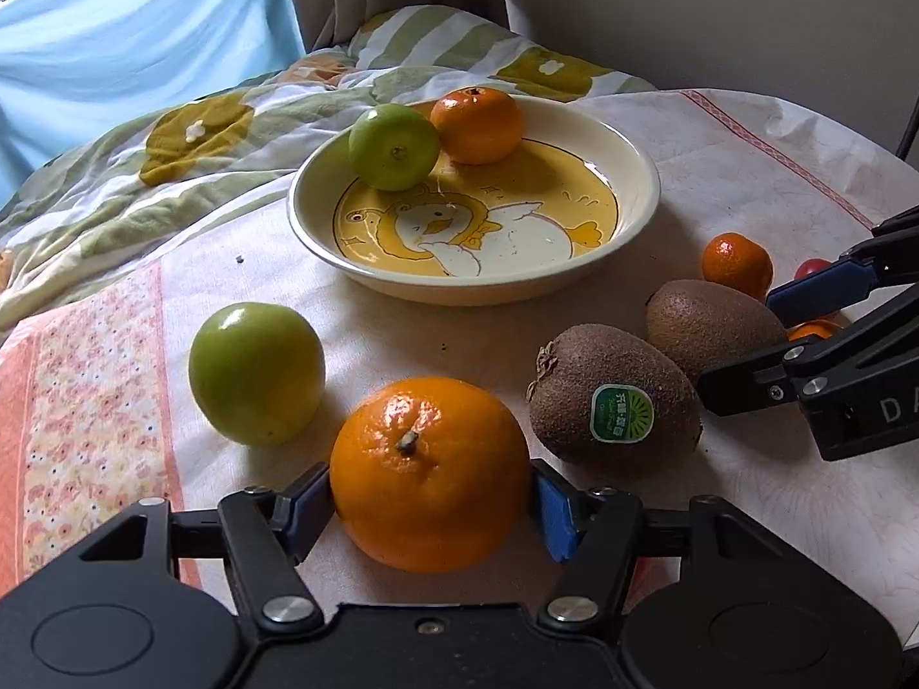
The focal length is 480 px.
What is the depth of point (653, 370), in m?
0.14
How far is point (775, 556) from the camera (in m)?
0.07
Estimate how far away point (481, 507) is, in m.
0.12
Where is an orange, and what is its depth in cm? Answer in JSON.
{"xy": [429, 472], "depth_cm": 11.7}
